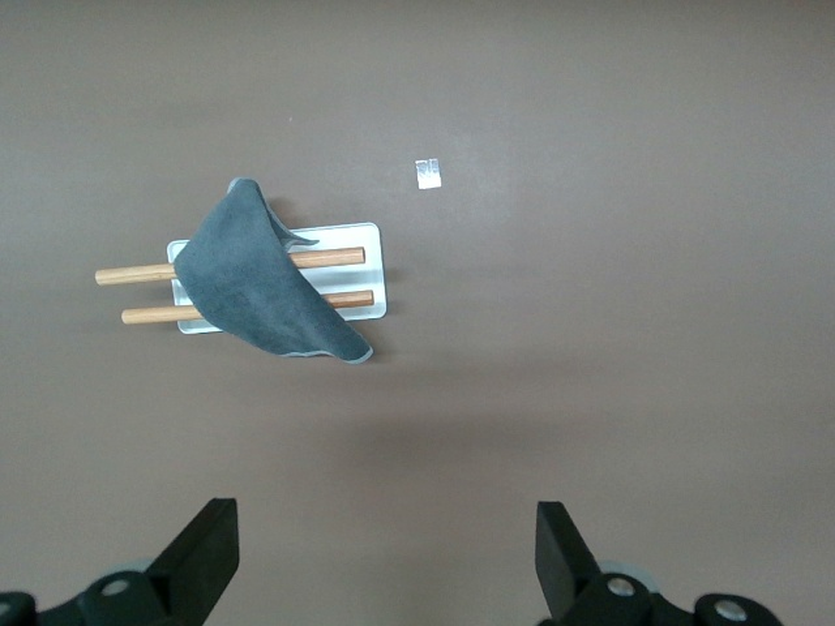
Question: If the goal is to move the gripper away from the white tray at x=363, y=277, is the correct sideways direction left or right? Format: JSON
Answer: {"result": "right"}

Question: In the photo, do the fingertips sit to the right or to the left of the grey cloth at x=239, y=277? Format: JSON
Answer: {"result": "right"}

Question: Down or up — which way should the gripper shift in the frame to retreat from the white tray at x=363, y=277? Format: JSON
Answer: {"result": "down"}

